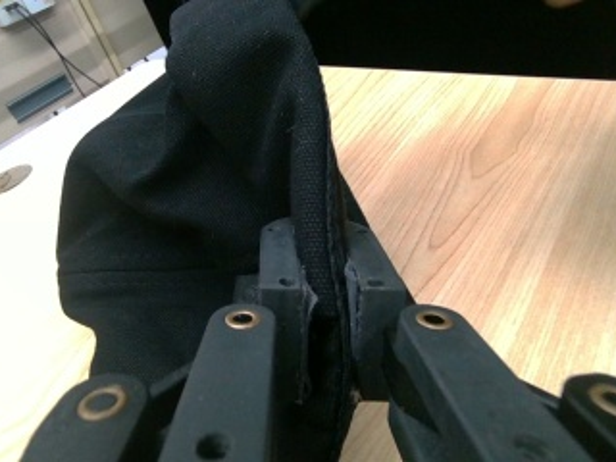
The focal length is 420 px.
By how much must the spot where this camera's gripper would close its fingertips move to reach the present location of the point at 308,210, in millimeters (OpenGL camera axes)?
(0, 6, 22)

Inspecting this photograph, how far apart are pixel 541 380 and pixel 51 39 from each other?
1.53 metres

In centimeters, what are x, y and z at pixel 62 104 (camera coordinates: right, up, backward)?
(-81.0, 41.6, -130.6)

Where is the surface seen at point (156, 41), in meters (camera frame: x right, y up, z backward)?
(-0.565, 0.708, -1.510)

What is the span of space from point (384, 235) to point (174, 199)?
12.4 cm

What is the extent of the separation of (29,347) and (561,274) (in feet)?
0.85

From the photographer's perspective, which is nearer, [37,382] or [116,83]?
[37,382]

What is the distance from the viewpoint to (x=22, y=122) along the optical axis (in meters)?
1.23

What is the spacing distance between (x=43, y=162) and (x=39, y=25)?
1126 millimetres

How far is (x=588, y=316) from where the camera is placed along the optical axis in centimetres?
16.7

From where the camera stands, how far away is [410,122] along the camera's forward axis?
0.29 meters

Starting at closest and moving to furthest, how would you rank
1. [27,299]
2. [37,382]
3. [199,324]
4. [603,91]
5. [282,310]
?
[282,310] < [199,324] < [37,382] < [27,299] < [603,91]

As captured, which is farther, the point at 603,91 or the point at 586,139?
the point at 603,91

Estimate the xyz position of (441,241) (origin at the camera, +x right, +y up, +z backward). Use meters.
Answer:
(0.064, -0.005, -0.209)

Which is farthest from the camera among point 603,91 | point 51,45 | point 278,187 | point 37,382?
point 51,45

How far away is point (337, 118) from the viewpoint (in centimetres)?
31.7

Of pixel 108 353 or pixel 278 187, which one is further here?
pixel 108 353

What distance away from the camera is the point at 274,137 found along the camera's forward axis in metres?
0.10

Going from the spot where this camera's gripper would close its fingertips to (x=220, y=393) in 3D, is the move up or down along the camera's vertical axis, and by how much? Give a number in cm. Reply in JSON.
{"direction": "down", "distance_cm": 2.0}

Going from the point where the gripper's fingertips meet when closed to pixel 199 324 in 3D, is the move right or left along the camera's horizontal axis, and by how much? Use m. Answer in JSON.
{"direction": "left", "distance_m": 0.042}

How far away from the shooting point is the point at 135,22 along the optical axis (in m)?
1.43

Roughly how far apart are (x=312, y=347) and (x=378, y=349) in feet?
0.04

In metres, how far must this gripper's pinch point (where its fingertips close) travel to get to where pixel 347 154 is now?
0.18

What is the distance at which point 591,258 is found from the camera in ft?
0.61

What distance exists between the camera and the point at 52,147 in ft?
1.31

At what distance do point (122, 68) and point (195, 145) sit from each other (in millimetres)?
1563

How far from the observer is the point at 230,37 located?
0.10m
